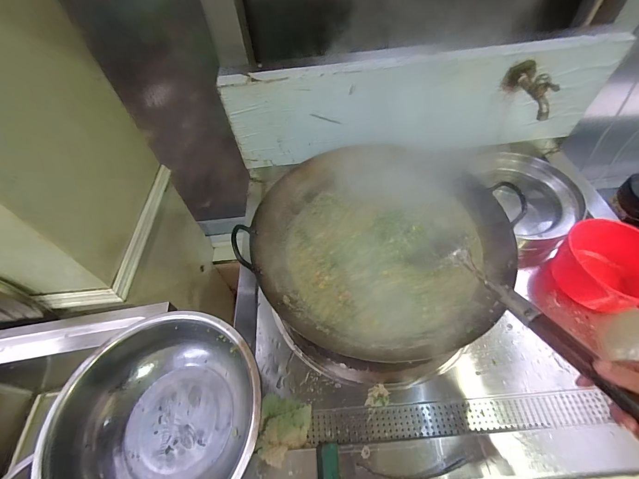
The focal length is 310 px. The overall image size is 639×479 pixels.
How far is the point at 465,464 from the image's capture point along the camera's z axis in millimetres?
502

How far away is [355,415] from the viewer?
1.925ft

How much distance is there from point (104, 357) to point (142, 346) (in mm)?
59

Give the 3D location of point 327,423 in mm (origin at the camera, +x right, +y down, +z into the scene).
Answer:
(14, 348, 578)

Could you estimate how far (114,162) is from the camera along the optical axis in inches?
32.02

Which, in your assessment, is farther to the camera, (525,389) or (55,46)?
(55,46)

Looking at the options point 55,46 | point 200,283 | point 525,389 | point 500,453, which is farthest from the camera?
point 200,283

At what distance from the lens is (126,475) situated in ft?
1.716

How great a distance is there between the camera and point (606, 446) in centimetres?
50.3

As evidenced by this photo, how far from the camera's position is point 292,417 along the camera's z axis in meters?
0.574

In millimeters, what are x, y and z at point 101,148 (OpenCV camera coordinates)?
(-554, -232, 777)

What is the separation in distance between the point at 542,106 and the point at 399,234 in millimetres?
429

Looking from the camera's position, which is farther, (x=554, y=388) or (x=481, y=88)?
(x=481, y=88)

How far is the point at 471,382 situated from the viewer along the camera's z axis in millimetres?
614

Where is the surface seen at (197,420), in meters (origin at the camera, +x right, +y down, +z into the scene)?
(-0.227, 0.338, 0.569)

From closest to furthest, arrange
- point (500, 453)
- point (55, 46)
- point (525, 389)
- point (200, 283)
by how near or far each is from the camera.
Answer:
point (500, 453) → point (525, 389) → point (55, 46) → point (200, 283)

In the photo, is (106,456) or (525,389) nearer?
(106,456)

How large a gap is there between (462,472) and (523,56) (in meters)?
0.864

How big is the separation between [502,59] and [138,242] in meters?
1.018

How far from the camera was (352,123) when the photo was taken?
2.636 ft

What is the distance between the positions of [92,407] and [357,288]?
1.686 ft

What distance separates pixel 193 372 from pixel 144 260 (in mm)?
396

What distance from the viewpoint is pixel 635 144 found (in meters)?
1.276
